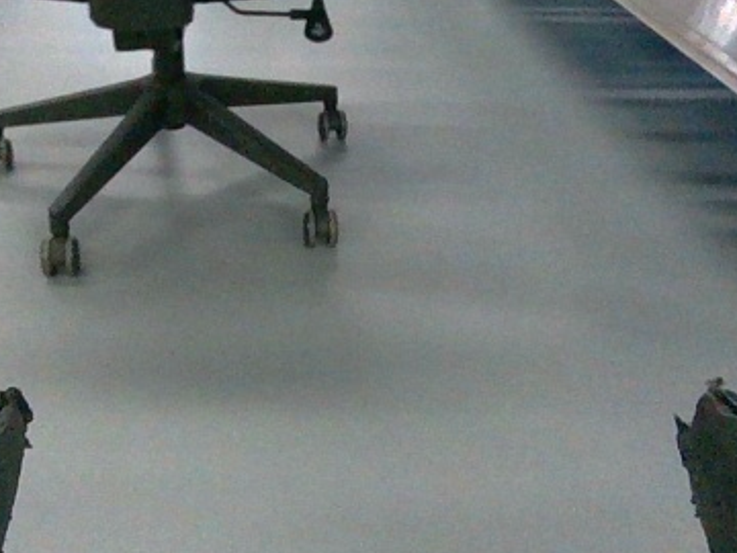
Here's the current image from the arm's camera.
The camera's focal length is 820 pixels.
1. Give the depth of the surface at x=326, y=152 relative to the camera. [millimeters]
1493 mm.
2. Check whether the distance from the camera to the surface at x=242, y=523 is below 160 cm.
Yep.
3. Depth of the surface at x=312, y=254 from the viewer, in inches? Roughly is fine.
47 in.
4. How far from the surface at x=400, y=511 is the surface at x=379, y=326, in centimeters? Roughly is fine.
29 cm.
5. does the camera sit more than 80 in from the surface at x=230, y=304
Nope.
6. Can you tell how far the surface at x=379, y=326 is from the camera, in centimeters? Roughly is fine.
107 cm.
